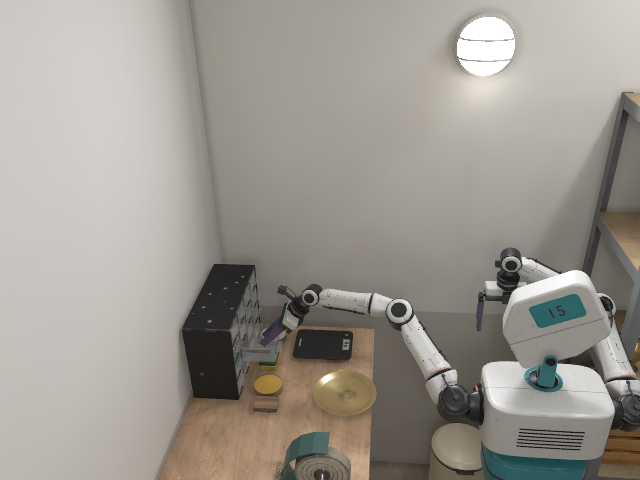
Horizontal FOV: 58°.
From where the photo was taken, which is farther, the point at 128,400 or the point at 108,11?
the point at 128,400

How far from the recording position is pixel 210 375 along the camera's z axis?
76.96 inches

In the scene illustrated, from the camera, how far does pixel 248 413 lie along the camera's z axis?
6.374 ft

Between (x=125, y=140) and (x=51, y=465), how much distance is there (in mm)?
756

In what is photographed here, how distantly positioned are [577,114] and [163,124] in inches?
52.53

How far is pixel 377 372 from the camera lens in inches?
100.91

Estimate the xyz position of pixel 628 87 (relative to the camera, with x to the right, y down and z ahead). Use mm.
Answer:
(993, -491, 1877)

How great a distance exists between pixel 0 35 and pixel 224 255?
4.736ft

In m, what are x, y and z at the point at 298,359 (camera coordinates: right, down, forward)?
(-0.080, 0.445, 2.173)

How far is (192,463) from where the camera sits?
177.0 cm

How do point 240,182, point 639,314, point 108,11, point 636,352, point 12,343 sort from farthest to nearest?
1. point 240,182
2. point 636,352
3. point 639,314
4. point 108,11
5. point 12,343

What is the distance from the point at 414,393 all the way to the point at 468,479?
411 mm

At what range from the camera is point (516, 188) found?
208.3 cm

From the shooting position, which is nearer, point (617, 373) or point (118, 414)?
point (118, 414)

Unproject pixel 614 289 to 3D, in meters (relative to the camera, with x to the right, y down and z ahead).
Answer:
(1.132, 0.190, 2.241)

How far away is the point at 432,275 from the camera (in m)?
2.29

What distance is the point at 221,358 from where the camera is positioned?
6.277 feet

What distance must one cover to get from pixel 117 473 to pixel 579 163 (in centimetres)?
173.1

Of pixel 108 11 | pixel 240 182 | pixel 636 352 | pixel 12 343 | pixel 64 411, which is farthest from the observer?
pixel 240 182

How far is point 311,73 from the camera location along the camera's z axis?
1960mm

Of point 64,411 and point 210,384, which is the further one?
point 210,384

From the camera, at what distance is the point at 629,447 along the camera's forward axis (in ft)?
6.86

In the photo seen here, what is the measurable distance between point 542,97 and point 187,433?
159.2 centimetres
